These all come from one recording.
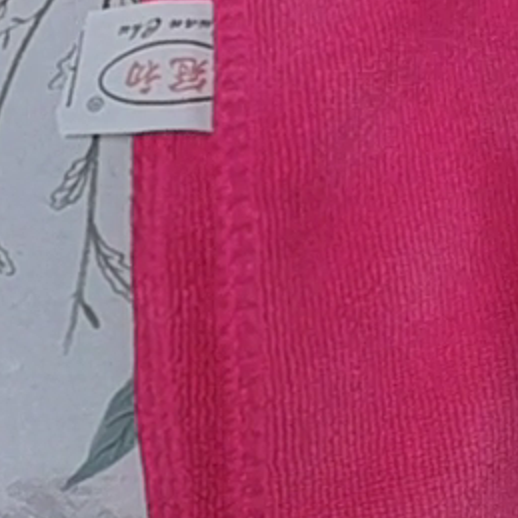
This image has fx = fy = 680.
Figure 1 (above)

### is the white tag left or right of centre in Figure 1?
left

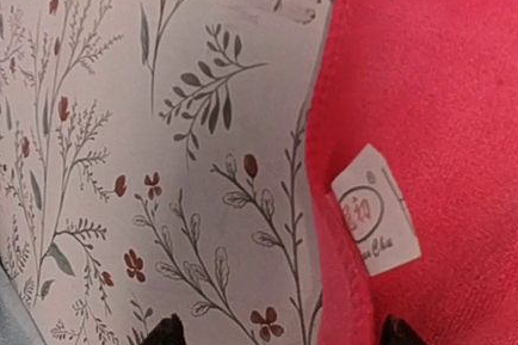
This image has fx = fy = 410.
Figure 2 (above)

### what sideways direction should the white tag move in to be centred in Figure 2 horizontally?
left

